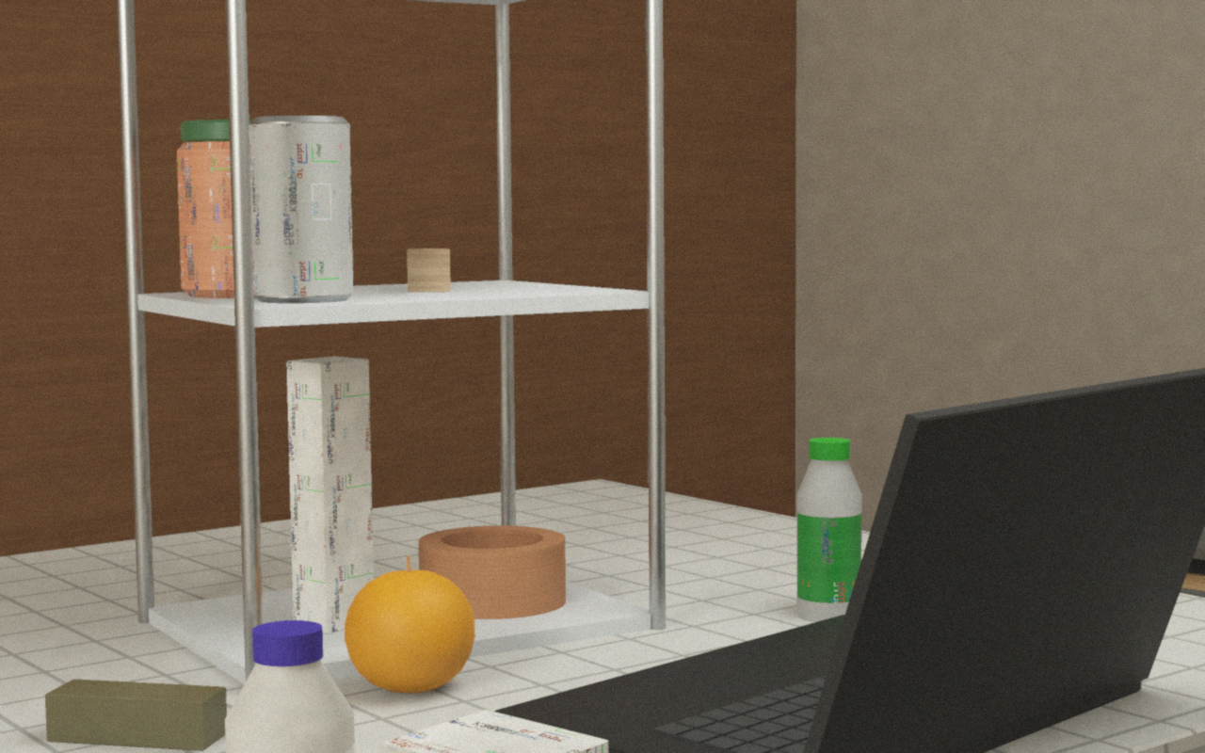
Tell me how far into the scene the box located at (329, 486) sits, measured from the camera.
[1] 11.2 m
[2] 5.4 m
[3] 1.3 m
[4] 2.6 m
3
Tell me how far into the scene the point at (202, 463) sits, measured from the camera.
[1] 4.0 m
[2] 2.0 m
1
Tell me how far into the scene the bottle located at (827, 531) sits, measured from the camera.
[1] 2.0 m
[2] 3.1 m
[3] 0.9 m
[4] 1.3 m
4
